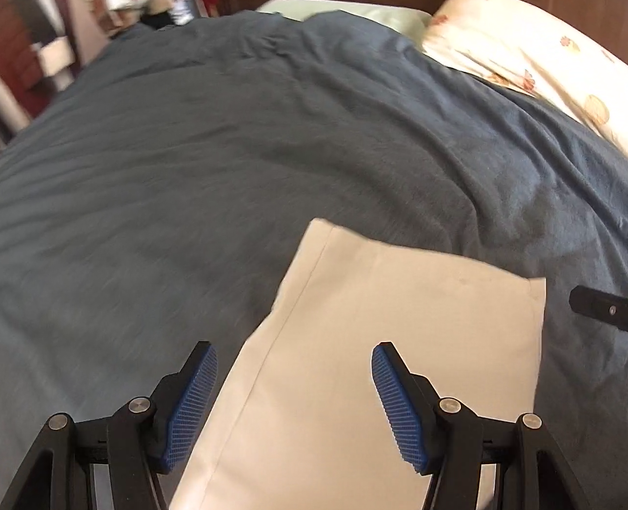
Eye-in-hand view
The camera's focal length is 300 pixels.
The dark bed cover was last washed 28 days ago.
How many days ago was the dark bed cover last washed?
It was last washed 28 days ago.
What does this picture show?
A two-fingered gripper with blue ribbed pads is held over a piece of cream cloth on a bed, with a patterned pillow and some blurry items in the background.
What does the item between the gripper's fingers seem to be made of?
Woven fabric
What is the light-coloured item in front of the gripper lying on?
It is lying on a bed with a dark grey cover.
Check whether the point at [502, 173] lies at a greater depth than the point at [349, 505]. True or false?
true
Am I right that the point at [416, 451] is closer to the camera than the pants near [338, 370], or not? True or false?
true
